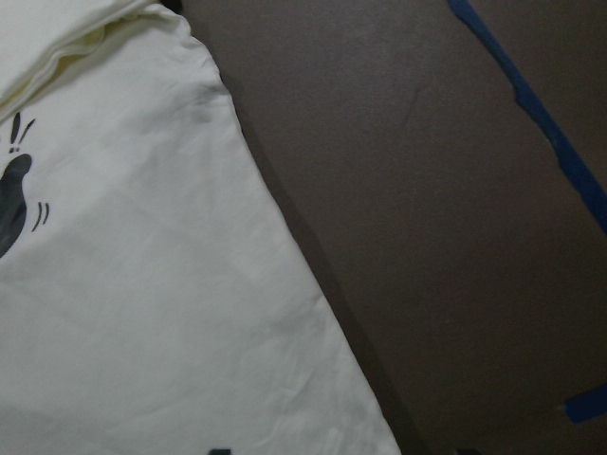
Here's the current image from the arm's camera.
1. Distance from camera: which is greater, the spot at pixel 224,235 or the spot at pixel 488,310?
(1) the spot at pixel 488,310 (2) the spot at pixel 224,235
2
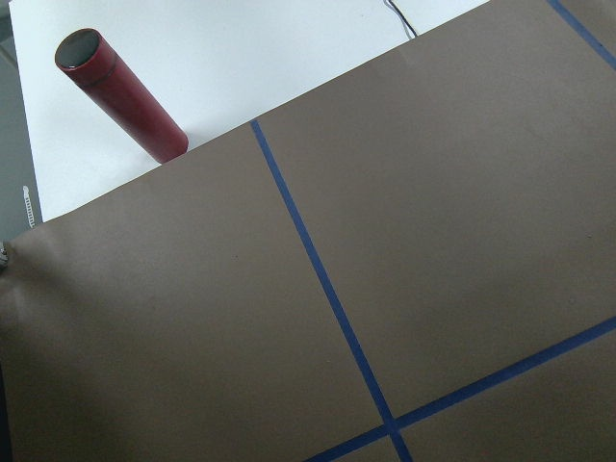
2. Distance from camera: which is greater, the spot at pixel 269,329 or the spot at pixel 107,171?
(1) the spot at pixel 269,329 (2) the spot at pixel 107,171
2
